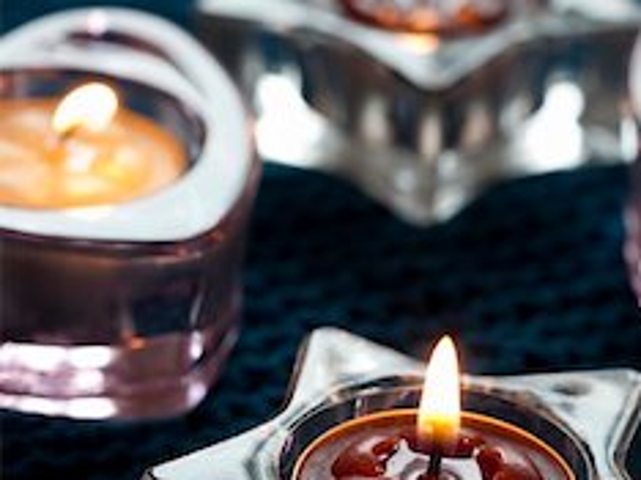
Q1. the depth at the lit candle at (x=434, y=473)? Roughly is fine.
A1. approx. 58 centimetres

